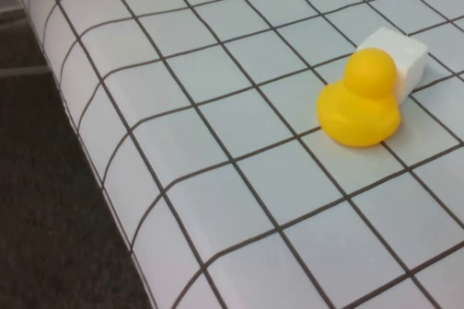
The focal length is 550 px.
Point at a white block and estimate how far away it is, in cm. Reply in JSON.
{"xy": [400, 60], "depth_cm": 31.2}
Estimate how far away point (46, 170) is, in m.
1.029
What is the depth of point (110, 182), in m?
0.297
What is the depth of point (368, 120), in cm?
28.8
